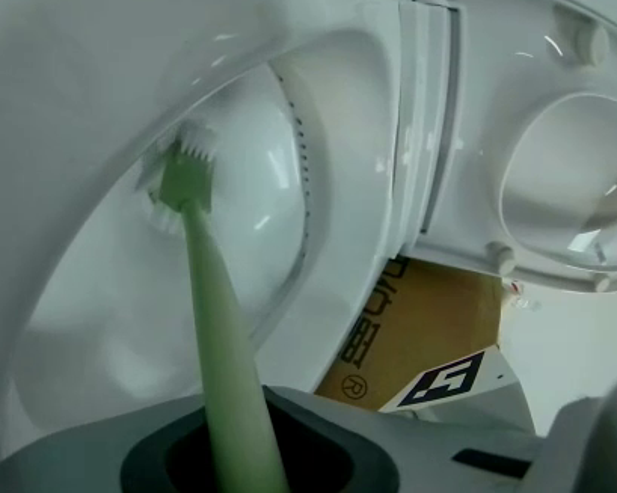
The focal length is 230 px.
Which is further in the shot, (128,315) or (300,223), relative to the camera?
(300,223)

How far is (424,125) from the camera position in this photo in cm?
24.6

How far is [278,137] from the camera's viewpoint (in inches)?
11.24

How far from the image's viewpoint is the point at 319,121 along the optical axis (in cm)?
25.0

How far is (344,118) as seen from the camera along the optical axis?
234 mm

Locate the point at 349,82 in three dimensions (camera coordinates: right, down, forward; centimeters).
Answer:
(4.2, -14.8, 19.0)

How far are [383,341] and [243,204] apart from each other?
302 mm

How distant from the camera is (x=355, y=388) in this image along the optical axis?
0.291 meters

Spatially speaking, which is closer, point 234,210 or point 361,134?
point 361,134

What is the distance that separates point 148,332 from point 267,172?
0.878 feet

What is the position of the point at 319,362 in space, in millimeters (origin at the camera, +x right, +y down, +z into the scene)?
(17, 137, 252)

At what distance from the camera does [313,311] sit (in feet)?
0.965

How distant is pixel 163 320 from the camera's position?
234 millimetres

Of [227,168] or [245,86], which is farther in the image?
[227,168]

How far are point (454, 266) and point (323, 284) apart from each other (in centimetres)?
24.7

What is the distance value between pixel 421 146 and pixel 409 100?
0.241 feet

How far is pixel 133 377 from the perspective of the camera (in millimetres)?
179

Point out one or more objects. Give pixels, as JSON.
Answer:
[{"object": "brush", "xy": [199, 278]}]
